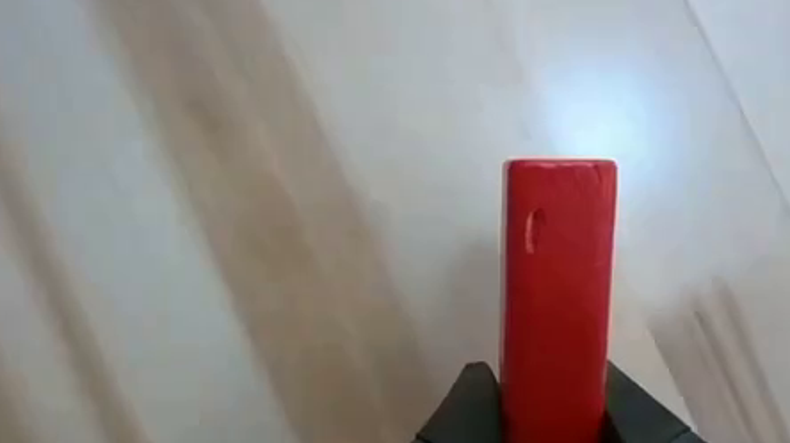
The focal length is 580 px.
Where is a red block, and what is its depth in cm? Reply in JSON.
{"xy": [557, 362], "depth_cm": 8.0}
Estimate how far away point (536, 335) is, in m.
0.079
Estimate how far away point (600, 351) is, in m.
0.080
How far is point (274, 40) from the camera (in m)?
0.141
